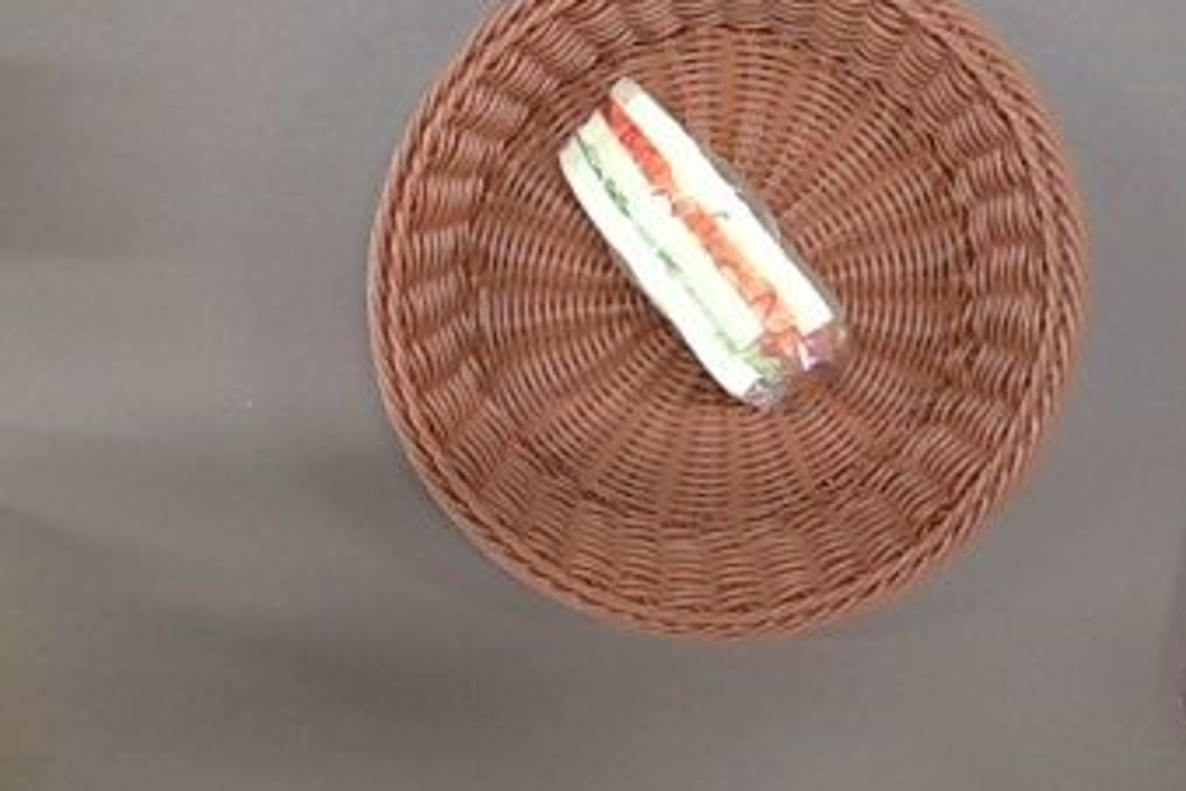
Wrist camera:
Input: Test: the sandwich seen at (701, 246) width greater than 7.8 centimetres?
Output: no
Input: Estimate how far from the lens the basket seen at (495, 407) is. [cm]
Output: 61.0 centimetres
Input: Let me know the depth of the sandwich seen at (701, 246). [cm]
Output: 50.9 centimetres
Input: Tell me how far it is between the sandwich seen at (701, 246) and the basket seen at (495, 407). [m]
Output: 0.141 metres
